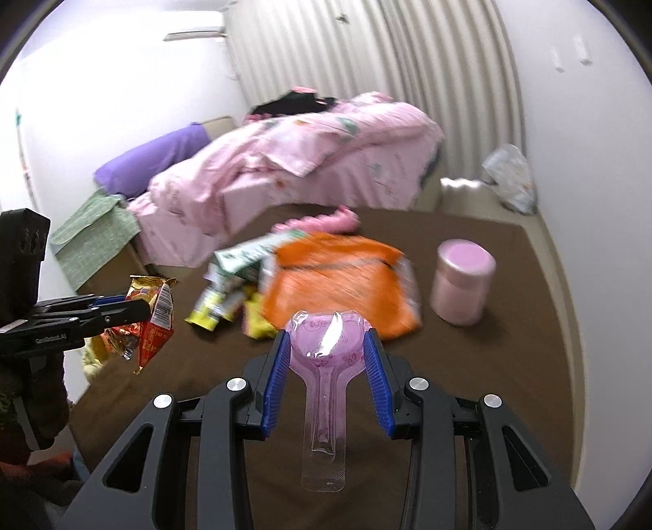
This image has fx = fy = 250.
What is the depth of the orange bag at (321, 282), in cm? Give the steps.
True size ≈ 13.1 cm
Edges: (273, 278), (405, 290)
Size in pixels = √((405 − 273)² + (290 − 278)²) = 133 px
Distance = focal length × true size / size in pixels = 250 × 13.1 / 133 = 24.6 cm
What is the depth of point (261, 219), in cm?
49.7
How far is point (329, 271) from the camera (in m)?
0.25
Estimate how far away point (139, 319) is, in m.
0.16
